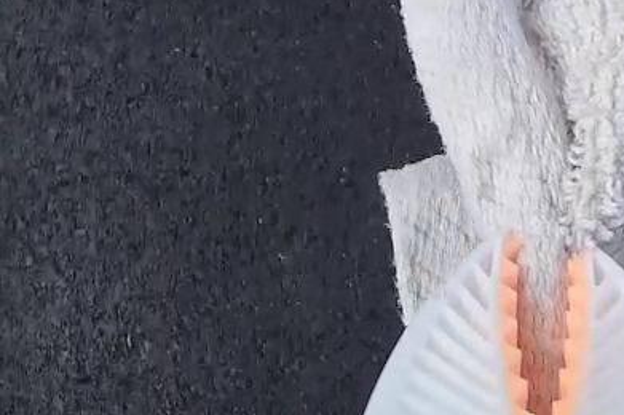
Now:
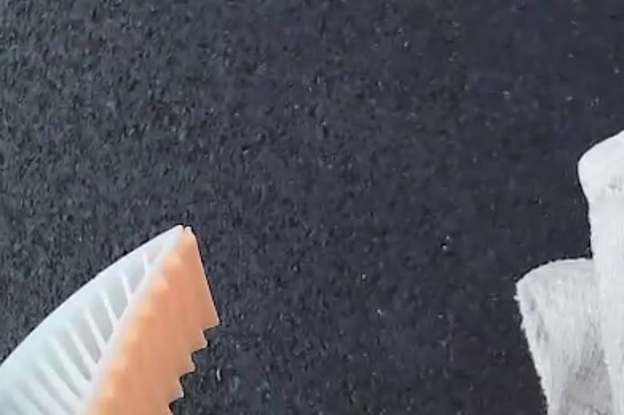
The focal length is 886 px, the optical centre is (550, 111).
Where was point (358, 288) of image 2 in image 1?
[256, 233]
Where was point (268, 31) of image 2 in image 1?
out of view
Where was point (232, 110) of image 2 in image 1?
[115, 62]
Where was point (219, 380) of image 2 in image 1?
[130, 347]
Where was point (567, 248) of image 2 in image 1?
hidden
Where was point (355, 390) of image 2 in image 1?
[265, 343]
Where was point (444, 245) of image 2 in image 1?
[341, 177]
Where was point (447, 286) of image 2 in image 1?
[347, 221]
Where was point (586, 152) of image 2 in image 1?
moved
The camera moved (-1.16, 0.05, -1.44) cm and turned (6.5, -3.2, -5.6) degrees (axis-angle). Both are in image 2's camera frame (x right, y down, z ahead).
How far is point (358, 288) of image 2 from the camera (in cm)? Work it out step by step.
Same point in image 1: (256, 233)
Lens distortion: too large to triangulate
Depth ~ 17.9 cm
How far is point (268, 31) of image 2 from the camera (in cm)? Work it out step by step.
Same point in image 1: out of view, so can't triangulate
Depth ~ 19.6 cm
